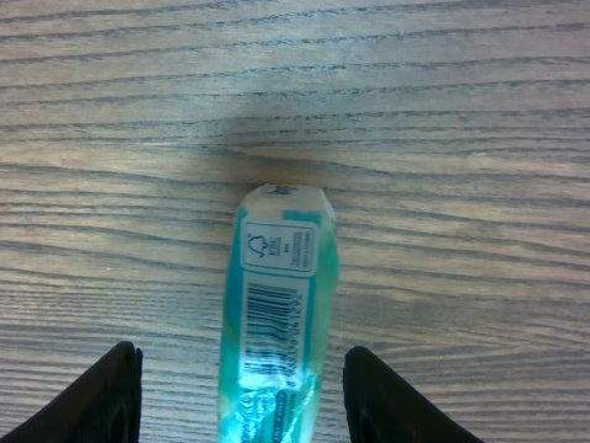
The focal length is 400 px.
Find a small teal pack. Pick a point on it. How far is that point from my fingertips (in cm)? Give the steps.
Where the fingertips would meet: at (252, 366), depth ≈ 9.5 cm
Small teal pack: at (283, 277), depth ≈ 9.4 cm
Forward = object depth - fingertip depth = 9.4 - 9.5 = -0.1 cm
Right of the fingertips ≈ 0.7 cm
Down from the fingertips ≈ -2.1 cm
Distance = sqrt(forward^2 + right^2 + down^2) = sqrt((-0.1)^2 + 0.7^2 + (-2.1)^2) = 2.2 cm
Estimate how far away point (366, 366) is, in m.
0.082
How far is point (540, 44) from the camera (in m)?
0.135
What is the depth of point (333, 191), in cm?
14.6
